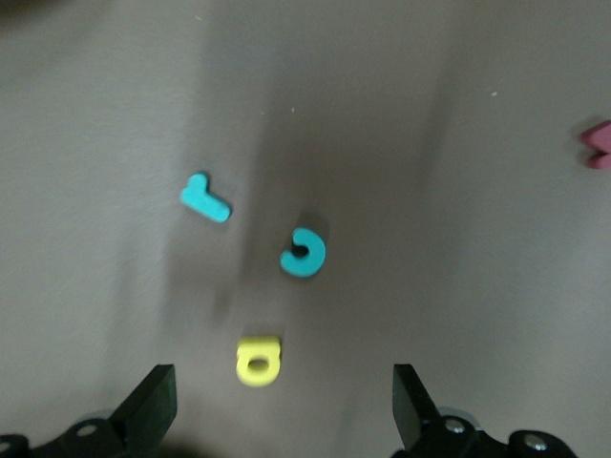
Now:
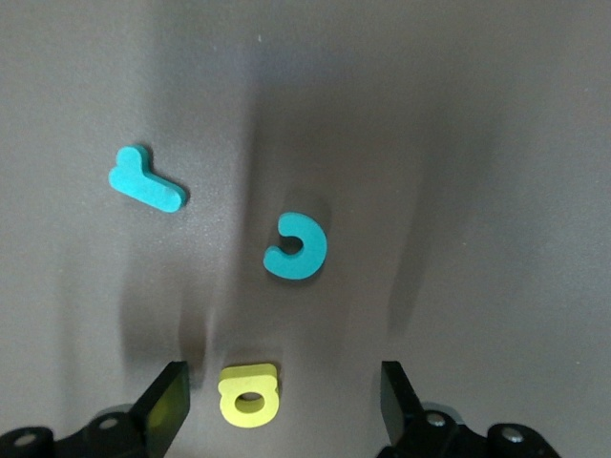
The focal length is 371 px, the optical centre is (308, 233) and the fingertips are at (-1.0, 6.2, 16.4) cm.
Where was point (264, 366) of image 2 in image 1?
[271, 338]
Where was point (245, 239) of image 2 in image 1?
[267, 244]
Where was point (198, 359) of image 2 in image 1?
[222, 329]
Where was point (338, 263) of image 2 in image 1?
[332, 267]
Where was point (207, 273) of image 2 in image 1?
[238, 267]
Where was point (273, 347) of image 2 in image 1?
[279, 324]
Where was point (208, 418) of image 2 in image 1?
[226, 377]
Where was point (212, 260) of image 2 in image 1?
[242, 257]
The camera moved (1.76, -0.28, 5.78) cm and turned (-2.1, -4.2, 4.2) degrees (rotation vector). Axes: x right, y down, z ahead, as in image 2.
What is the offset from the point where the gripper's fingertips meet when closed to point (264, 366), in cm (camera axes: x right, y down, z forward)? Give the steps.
Same point in image 1: (271, 338)
Lens distortion: small
With the camera's turn undone = (271, 338) rotated by (2.1, 4.2, -4.2) degrees = (306, 324)
Parallax in x = 306 - 264 = 42 px
Pixels from centre = 306 - 308 = -2 px
Depth = (focal length * move right - pixels from centre * move ahead) / parallax = (371 * 1.76 - (-2) * 5.78) / 42 = (652.96 - (-11.56)) / 42 = 664.52 / 42 = 15.8 cm
Right of the camera = (x - centre x) * depth / focal length = (264 - 308) * 15.8 / 371 = -1.9 cm
Down from the camera = (y - centre y) * depth / focal length = (366 - 233) * 15.8 / 371 = 5.7 cm
Offset = (right, down, depth) - fingertips = (-1.9, 5.7, 15.8) - (-1.0, 6.2, 16.4) = (-0.9, -0.5, -0.6) cm
Between the fingers? yes
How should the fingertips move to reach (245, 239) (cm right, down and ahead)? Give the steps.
Same point in image 1: (267, 244)
Lens distortion: small
With the camera's turn undone = (267, 244) rotated by (2.1, 4.2, -4.2) degrees = (295, 232)
Parallax in x = 295 - 245 = 50 px
Pixels from centre = 295 - 308 = -13 px
Depth = (focal length * move right - pixels from centre * move ahead) / parallax = (371 * 1.76 - (-13) * 5.78) / 50 = (652.96 - (-75.14)) / 50 = 728.1 / 50 = 14.6 cm
Right of the camera = (x - centre x) * depth / focal length = (245 - 308) * 14.6 / 371 = -2.5 cm
Down from the camera = (y - centre y) * depth / focal length = (239 - 233) * 14.6 / 371 = 0.2 cm
Offset = (right, down, depth) - fingertips = (-2.5, 0.2, 14.6) - (-1.0, 6.2, 16.4) = (-1.5, -6.0, -1.8) cm
Between the fingers? no
